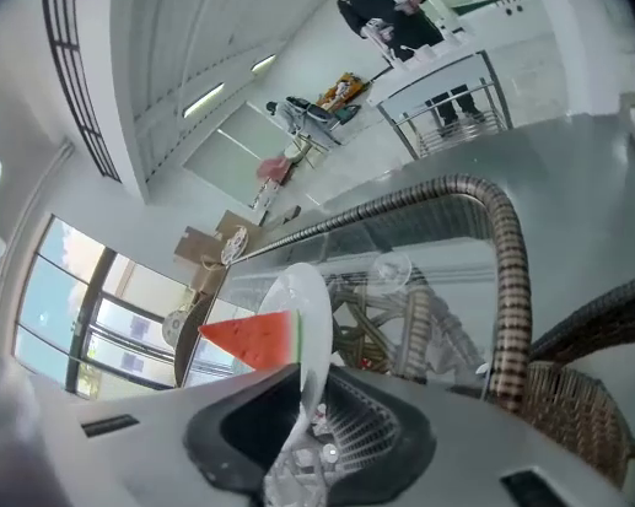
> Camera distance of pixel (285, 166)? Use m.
It's 4.668 m away.
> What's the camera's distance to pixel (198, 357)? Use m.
0.385 m or so.
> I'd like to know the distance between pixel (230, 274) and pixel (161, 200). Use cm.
Best guess: 422.0 cm.
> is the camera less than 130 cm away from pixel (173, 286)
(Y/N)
N.
